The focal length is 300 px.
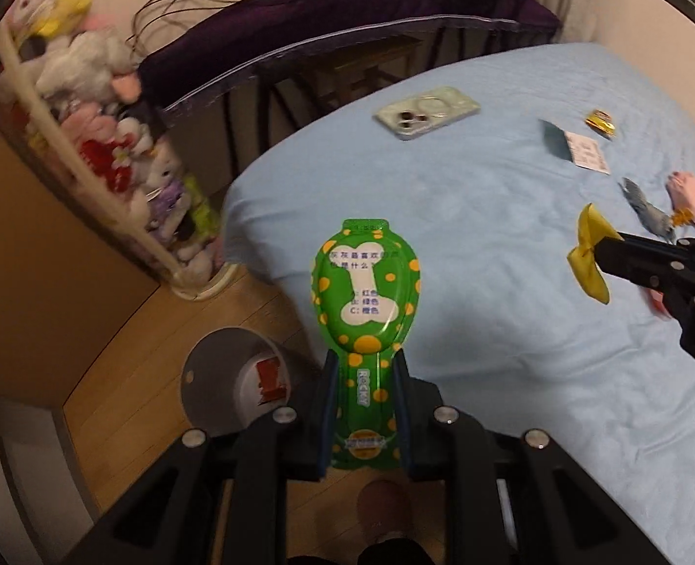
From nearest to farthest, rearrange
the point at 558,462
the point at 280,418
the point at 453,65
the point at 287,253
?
the point at 558,462 < the point at 280,418 < the point at 287,253 < the point at 453,65

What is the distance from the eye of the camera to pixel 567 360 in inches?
8.87

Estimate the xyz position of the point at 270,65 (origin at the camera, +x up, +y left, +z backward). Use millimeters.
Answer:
(400, 150, -436)

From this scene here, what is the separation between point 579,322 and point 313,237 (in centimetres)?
30.0

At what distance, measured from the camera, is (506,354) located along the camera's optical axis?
238mm

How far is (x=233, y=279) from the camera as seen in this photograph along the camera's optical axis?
88.8cm

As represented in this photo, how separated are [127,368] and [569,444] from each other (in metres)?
1.155

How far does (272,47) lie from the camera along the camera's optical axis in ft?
1.404

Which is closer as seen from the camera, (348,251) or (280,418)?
(280,418)

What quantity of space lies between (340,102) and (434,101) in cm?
44.7

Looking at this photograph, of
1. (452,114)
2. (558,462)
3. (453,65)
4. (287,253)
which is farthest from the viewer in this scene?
(453,65)

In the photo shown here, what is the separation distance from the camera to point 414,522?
56.2 cm

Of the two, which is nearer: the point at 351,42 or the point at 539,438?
the point at 539,438

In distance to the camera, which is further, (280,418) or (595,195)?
(595,195)

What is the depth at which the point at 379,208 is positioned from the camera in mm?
318

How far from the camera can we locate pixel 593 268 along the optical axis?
0.109 m

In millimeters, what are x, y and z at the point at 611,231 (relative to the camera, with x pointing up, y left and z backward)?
(27, -134, -107)

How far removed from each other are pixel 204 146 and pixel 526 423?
982mm

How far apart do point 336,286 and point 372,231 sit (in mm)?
32

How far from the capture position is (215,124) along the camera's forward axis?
743 mm

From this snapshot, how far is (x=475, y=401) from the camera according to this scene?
0.226 metres

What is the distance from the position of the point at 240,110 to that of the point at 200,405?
809 millimetres

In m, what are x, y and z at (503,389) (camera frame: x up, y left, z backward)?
(-0.095, -0.137, -0.226)
